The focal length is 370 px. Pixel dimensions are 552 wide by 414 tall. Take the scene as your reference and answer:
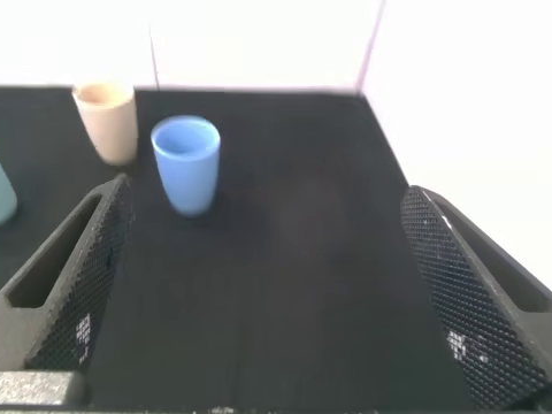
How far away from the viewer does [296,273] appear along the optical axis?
440mm

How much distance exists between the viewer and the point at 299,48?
698 mm

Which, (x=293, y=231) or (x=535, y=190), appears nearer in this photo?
(x=535, y=190)

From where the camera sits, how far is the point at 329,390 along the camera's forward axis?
1.159 feet

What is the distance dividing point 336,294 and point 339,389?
10.2 centimetres

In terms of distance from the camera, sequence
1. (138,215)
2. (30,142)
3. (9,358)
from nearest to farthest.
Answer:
1. (9,358)
2. (138,215)
3. (30,142)

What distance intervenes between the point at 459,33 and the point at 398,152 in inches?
7.47

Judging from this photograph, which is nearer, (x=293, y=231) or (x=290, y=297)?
(x=290, y=297)

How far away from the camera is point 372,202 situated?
535mm

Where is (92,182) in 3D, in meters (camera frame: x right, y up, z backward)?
(-0.260, 0.035, -0.506)

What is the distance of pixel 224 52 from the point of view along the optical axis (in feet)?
2.24

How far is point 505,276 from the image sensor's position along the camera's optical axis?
0.09 meters

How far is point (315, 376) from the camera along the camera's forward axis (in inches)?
14.17

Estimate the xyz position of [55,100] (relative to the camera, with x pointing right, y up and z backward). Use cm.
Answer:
(-39.9, 19.3, -64.0)

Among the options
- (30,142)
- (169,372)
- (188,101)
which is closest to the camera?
(169,372)

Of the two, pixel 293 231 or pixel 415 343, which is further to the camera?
pixel 293 231

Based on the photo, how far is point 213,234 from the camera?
466 mm

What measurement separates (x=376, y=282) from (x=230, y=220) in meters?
0.19

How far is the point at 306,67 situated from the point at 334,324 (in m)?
0.51

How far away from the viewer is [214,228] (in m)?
0.47

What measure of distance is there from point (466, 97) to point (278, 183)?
0.827 ft

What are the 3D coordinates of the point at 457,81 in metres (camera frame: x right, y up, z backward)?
(0.216, 0.151, -0.471)

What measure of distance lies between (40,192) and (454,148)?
0.54 meters
